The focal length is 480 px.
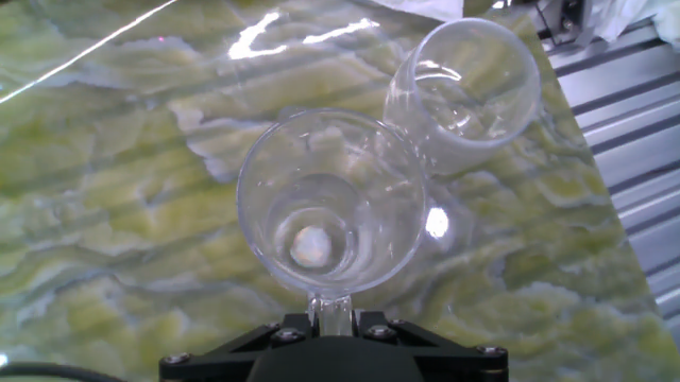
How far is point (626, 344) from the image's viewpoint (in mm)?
403

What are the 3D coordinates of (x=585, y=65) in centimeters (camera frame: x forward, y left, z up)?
(45.5, -22.9, 11.5)

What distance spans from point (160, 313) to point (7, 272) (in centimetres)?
11.0

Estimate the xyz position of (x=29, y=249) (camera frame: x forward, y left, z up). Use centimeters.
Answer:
(34.7, 22.6, -4.6)

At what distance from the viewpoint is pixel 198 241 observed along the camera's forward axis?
14.43 inches

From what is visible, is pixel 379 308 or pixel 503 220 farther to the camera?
pixel 503 220

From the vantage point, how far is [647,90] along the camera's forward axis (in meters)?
0.462

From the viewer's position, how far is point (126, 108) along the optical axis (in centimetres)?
37.8

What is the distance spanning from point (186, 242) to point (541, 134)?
0.316 metres

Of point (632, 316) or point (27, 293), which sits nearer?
point (27, 293)

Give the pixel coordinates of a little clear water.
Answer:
(313, 244)

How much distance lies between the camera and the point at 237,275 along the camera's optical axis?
366mm

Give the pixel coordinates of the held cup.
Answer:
(332, 207)

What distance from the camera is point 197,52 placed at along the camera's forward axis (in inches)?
15.63

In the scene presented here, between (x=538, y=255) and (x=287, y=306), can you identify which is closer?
(x=287, y=306)

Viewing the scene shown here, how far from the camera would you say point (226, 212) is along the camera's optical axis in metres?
0.374

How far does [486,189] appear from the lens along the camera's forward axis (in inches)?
16.22

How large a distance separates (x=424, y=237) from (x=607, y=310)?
0.168 metres

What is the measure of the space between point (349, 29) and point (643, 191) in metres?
0.304
